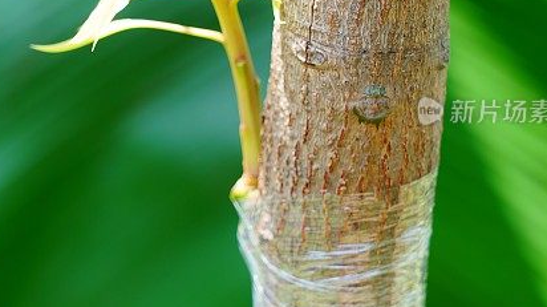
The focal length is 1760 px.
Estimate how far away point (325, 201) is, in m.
0.404
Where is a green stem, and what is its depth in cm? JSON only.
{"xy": [231, 49], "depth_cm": 41.1}
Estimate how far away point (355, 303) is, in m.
0.416
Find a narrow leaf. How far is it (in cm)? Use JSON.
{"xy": [124, 28], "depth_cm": 40.2}
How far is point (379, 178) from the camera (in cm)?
40.2
